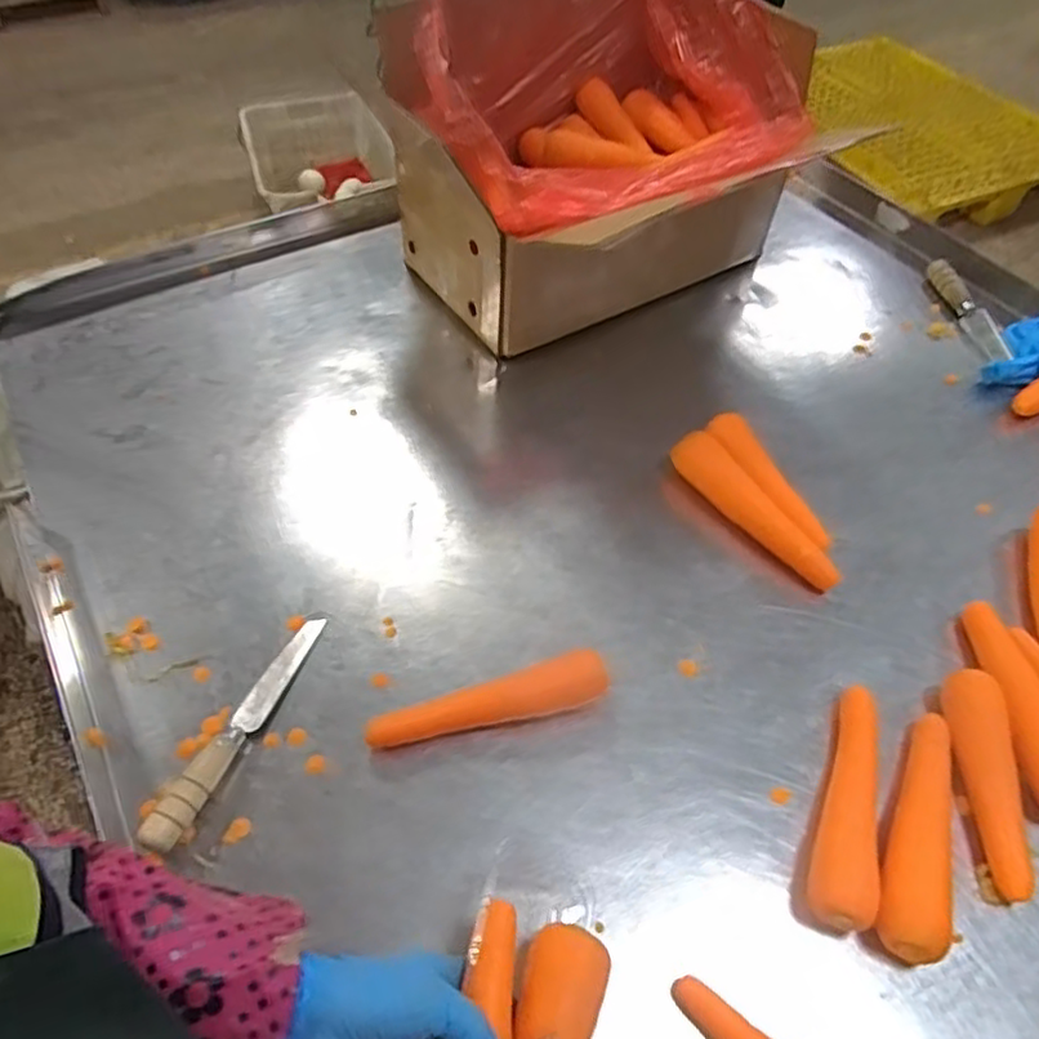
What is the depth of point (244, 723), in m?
0.565
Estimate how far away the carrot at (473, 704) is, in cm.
58.3
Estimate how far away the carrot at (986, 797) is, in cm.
56.3
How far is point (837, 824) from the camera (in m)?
0.536
